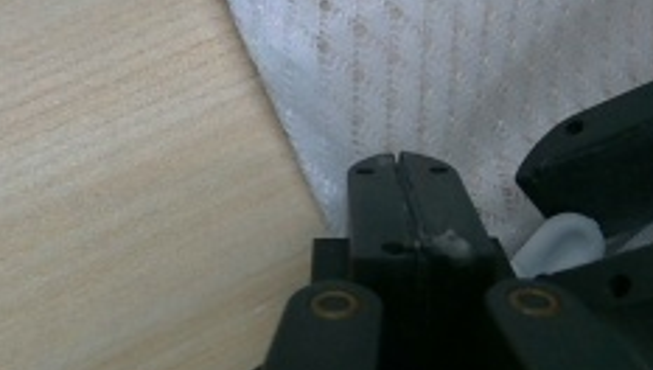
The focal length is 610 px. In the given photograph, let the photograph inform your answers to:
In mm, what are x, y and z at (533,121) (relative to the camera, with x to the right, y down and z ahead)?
(43, -13, 123)

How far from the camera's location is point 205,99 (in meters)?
0.113

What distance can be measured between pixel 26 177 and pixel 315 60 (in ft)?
0.179

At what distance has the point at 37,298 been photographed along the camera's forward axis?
106 mm

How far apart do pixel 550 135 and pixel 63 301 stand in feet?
0.288

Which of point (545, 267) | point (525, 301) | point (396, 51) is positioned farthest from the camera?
point (396, 51)

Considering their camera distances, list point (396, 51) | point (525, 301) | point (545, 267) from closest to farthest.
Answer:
point (525, 301) < point (545, 267) < point (396, 51)

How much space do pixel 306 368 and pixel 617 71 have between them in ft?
0.340

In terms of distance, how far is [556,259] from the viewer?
9.6cm

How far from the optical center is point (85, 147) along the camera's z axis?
10.9cm

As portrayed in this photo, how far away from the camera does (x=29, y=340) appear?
10.5 centimetres

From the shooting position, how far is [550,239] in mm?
97

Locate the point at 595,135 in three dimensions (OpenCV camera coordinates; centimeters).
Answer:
(4.3, -0.8, 9.4)

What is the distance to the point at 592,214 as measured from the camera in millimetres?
101

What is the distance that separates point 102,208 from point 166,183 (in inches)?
0.46

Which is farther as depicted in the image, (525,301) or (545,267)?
(545,267)

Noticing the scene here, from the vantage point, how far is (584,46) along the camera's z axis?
0.415ft

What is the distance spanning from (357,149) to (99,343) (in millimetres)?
57

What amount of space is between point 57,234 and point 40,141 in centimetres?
1.6

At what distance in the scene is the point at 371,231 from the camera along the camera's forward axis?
0.256ft

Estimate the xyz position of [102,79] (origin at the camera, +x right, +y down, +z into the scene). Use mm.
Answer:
(-40, -19, 110)

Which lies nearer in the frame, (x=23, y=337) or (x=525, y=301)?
(x=525, y=301)
